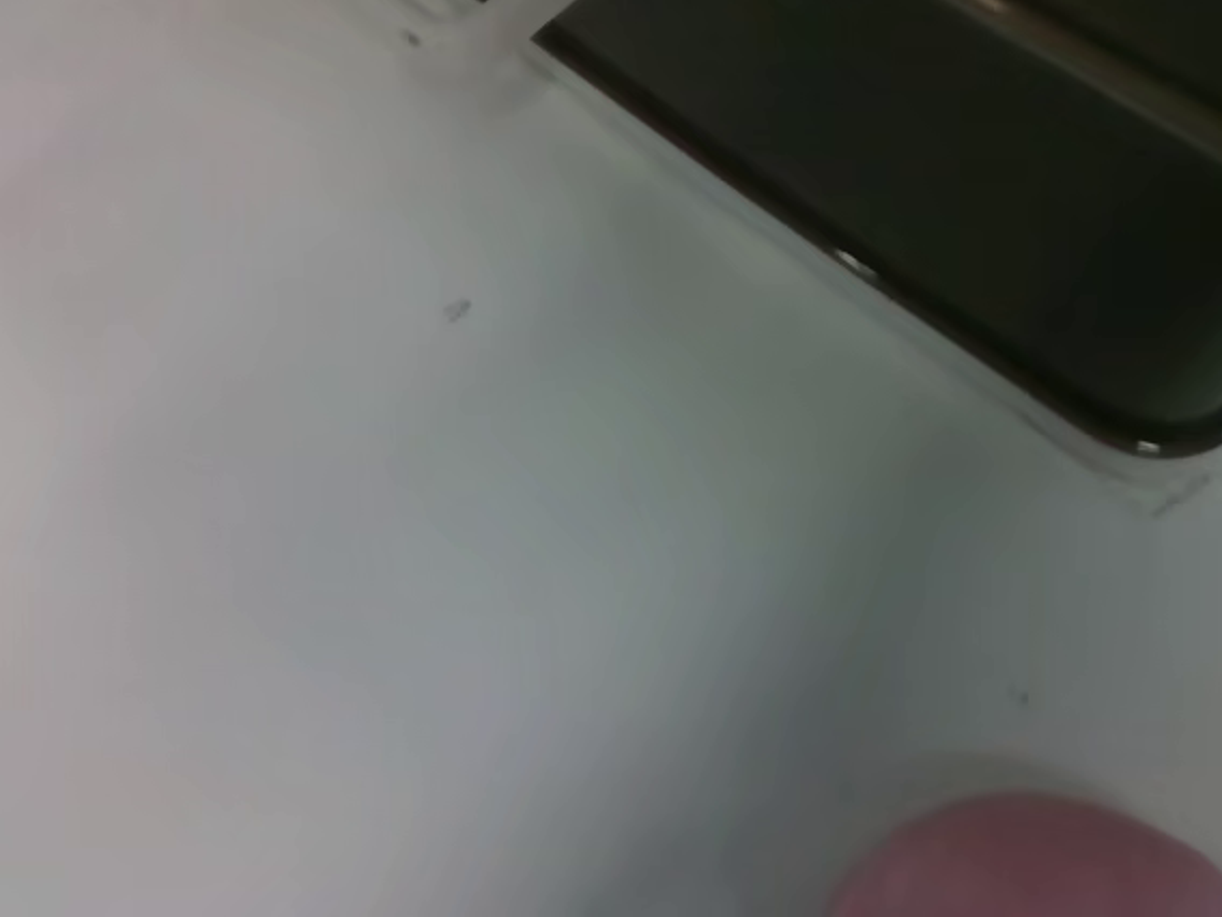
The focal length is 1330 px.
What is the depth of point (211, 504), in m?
0.259
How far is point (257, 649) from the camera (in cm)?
25.0
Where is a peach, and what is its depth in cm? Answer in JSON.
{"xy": [1035, 868], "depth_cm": 21.0}
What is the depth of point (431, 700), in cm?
24.4
